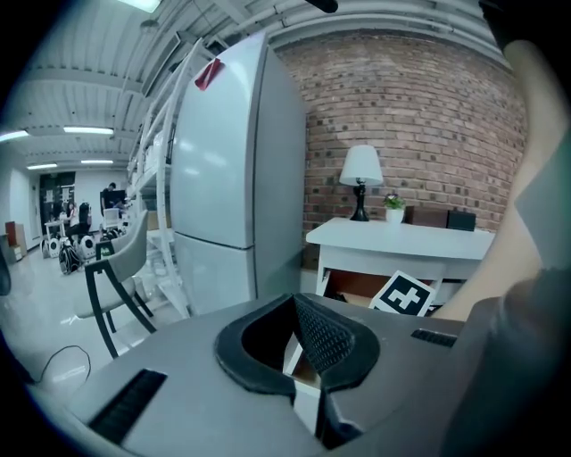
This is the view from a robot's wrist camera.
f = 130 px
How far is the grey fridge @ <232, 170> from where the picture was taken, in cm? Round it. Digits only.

34

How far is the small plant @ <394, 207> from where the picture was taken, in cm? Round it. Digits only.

52

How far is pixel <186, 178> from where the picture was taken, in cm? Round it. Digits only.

44

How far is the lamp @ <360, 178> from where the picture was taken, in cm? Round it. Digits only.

54

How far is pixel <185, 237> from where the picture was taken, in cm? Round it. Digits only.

49

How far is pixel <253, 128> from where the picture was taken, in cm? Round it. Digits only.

33

